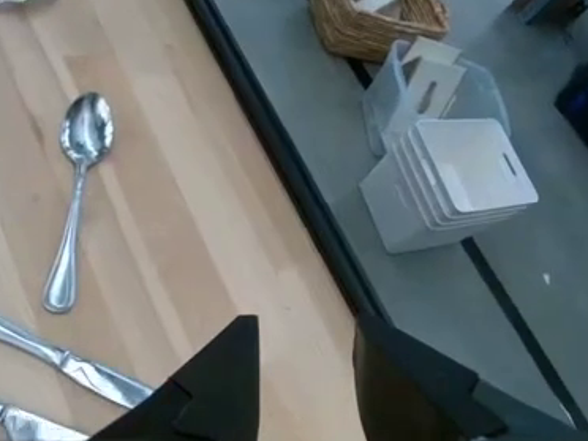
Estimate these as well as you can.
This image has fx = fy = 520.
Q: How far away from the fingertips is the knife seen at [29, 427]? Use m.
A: 0.274
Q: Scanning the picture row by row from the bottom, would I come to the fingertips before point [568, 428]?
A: no
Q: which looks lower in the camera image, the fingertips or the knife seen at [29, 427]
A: the knife seen at [29, 427]
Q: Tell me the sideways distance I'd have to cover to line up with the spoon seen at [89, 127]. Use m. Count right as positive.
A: -0.145
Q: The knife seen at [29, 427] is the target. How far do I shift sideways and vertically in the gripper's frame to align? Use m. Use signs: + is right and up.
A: [-0.153, -0.157]
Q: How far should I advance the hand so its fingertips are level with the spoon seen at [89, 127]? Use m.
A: 0.321
